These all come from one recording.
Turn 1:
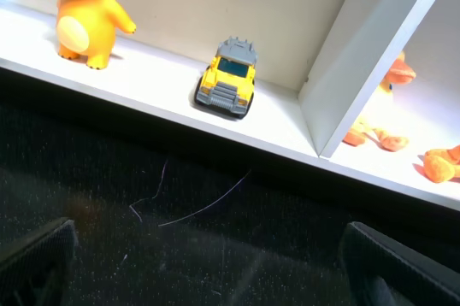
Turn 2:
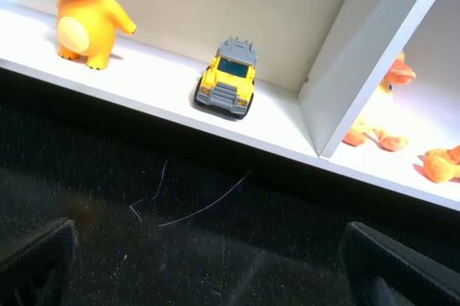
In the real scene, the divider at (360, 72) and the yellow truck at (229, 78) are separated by 12.6 cm, point to point.
